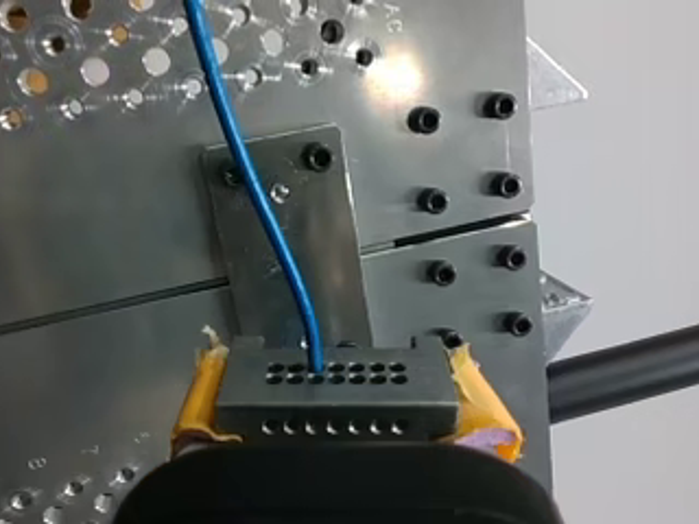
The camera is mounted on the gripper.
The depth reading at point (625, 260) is 33.2 cm.
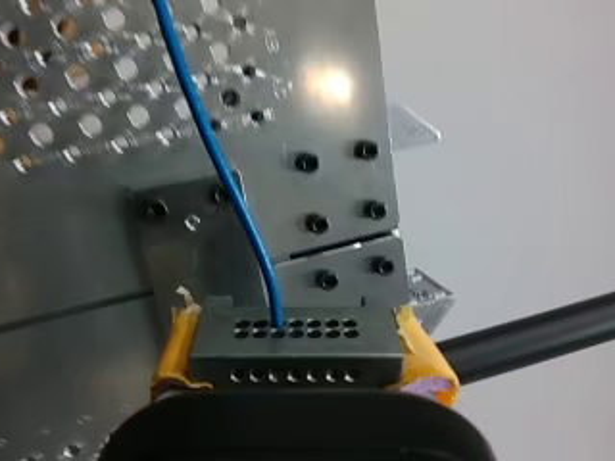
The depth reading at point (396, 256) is 29.2 cm.
